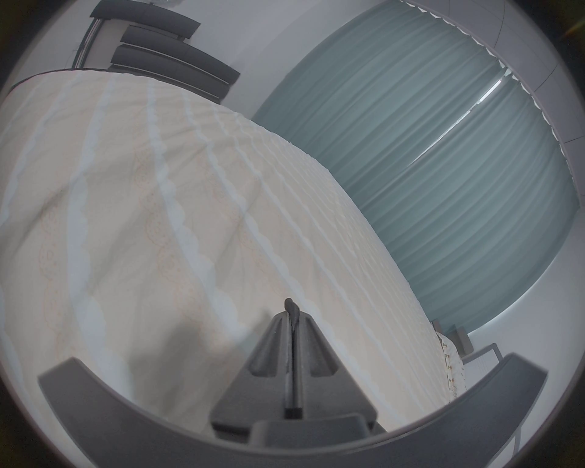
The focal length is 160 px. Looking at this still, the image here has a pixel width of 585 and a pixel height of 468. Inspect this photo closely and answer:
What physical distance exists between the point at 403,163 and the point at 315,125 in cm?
86.8

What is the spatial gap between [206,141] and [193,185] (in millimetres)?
111

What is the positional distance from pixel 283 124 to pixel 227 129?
1.553 metres

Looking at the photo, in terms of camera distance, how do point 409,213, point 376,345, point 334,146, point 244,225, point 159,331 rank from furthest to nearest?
point 334,146 → point 409,213 → point 376,345 → point 244,225 → point 159,331

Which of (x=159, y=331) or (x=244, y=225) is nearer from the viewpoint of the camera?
(x=159, y=331)

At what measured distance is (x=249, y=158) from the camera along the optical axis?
26.2cm

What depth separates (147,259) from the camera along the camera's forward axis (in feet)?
0.253

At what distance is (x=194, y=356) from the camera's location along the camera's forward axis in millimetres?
66

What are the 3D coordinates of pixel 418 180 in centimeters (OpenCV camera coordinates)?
(98.7, -42.1, 98.3)

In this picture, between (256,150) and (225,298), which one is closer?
(225,298)

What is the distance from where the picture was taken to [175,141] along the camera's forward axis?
0.493 feet

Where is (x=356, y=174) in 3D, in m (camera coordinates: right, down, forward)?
(0.545, -0.506, 1.222)

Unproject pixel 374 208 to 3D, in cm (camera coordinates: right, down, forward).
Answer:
(67.8, -21.7, 119.5)

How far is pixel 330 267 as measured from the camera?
23.5 cm

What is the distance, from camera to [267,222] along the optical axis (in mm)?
192

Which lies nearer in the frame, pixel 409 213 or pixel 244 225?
pixel 244 225

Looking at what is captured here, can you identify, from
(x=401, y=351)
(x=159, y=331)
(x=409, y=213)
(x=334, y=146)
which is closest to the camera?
(x=159, y=331)

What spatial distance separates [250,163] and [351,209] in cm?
60.2

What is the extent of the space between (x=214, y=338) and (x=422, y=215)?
1.436 m

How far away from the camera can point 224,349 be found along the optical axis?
3.15 inches

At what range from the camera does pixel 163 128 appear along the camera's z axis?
0.145 m

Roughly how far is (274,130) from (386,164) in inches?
47.83

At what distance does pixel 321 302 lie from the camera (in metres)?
0.172
